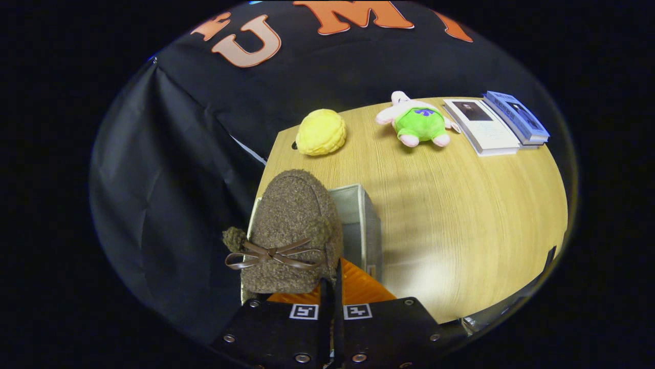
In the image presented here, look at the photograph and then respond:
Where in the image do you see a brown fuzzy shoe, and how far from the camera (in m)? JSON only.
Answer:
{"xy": [291, 230], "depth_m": 0.126}

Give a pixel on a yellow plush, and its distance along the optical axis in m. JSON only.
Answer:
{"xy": [321, 132], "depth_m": 0.425}

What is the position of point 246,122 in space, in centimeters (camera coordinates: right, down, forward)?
(-45.3, -41.5, 73.7)

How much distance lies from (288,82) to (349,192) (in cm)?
63.6

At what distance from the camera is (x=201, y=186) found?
61.8cm

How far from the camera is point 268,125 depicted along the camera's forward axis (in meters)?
0.772

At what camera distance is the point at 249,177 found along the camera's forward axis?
2.856 feet

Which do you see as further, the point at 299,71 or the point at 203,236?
the point at 203,236

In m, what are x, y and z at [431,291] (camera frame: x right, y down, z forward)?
(0.191, 0.220, 0.223)

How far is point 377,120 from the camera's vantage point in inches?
14.40

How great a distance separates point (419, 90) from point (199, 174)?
1.056 meters

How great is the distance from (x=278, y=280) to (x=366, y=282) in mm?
60

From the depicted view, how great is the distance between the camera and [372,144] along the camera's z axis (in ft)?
1.501

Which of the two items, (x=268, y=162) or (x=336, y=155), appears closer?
(x=336, y=155)

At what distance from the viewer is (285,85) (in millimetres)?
550

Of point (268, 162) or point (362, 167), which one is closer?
point (362, 167)

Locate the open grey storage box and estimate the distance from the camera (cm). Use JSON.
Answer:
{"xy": [366, 225], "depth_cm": 19.7}

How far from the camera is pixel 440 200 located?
12.18 inches

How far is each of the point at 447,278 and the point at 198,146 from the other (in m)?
1.059

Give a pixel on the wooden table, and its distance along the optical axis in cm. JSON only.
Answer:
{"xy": [460, 215], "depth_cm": 27.4}

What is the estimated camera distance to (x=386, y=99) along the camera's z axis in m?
0.566
